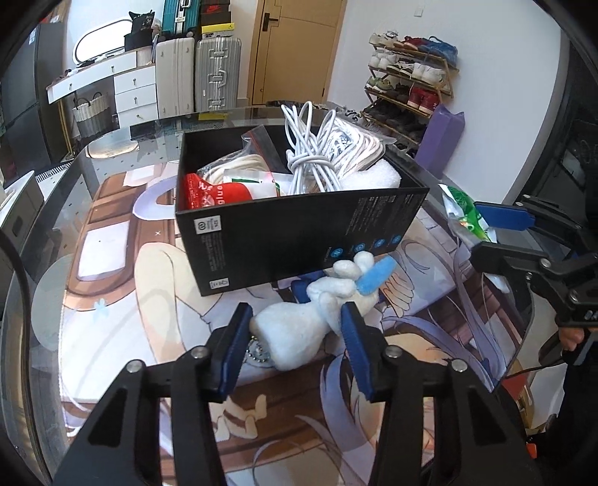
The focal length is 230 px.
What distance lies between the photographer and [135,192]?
215 millimetres

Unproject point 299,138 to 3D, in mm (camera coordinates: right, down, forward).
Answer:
(1, -82, 158)

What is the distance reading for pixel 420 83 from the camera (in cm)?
104.6

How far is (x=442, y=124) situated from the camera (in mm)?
1033

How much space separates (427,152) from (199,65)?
1.723m

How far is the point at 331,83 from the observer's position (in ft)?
7.002

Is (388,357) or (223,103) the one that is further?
(223,103)

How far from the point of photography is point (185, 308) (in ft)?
0.461

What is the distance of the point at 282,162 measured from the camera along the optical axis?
22.3 cm

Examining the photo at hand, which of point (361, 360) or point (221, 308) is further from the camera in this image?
point (221, 308)

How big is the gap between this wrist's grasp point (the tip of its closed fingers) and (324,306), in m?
0.020

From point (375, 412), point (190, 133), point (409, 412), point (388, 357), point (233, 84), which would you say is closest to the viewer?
point (409, 412)

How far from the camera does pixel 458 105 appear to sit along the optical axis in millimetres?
1050

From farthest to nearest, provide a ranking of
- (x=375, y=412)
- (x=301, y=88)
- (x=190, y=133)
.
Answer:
(x=301, y=88) > (x=190, y=133) > (x=375, y=412)

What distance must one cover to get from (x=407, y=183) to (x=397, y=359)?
0.152m

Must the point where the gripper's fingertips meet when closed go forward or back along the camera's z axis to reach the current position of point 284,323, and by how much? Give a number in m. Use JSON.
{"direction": "back", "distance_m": 0.020}

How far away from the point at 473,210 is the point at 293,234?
0.120m

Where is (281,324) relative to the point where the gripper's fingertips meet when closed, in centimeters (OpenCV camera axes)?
(-0.8, 0.3, -2.1)

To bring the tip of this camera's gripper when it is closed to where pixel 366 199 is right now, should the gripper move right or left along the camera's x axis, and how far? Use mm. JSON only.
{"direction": "right", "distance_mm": 43}

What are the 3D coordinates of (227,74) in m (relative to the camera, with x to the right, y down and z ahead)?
(-0.537, -1.321, 1.311)

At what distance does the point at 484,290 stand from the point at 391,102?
172.1 centimetres

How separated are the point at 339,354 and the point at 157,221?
196mm

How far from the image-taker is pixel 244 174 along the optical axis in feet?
0.537

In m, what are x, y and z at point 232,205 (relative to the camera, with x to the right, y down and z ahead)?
(-0.031, -0.021, 0.104)

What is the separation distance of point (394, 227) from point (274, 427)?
168 millimetres

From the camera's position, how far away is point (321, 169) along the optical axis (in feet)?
0.525

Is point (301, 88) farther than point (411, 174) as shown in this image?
Yes
